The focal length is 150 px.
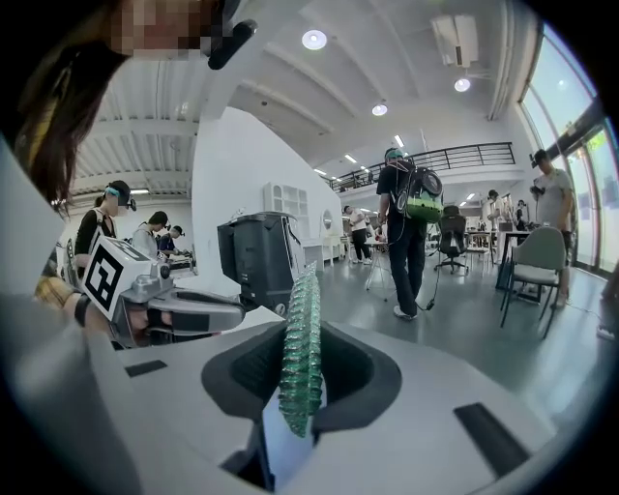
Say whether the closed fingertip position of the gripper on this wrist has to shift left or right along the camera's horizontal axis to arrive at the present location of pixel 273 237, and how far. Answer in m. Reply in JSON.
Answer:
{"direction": "left", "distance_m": 0.307}

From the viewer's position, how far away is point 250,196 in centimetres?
261.3

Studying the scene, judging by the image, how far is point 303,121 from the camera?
5.042 metres

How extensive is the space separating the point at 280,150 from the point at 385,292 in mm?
3621

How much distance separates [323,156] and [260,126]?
490.0 centimetres

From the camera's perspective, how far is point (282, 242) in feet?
4.924

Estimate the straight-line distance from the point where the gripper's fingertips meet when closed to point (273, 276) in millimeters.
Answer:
1371

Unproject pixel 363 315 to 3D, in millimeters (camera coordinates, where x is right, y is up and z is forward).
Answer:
(582, -654, 1341)

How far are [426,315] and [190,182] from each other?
4.924 metres

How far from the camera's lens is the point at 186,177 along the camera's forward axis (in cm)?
277.0

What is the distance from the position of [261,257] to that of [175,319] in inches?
50.43

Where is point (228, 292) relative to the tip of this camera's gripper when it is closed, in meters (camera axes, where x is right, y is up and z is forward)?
(-0.472, -0.211, 0.736)

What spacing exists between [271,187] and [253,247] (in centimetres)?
178.7

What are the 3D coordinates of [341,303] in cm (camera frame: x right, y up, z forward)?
(44.2, -63.3, 167.5)

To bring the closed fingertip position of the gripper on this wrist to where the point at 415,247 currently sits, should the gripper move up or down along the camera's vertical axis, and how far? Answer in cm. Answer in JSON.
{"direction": "up", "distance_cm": 8.5}

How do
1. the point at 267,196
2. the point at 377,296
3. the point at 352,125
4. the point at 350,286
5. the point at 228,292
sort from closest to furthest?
the point at 228,292, the point at 377,296, the point at 350,286, the point at 267,196, the point at 352,125

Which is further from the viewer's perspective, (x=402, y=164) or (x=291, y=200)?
(x=291, y=200)

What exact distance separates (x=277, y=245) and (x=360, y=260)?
9.743 feet

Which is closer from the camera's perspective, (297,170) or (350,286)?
(350,286)

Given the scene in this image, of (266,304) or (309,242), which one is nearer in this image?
(266,304)

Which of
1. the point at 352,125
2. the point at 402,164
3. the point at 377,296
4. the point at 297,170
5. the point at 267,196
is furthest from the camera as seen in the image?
the point at 352,125

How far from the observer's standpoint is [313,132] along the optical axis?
579.5 cm

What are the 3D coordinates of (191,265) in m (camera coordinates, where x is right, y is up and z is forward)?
(-1.715, -0.225, 1.899)

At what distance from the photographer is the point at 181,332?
11.7 cm

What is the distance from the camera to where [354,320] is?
128.6cm

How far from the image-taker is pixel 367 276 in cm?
255.5

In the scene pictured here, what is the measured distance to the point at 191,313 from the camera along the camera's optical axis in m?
0.125
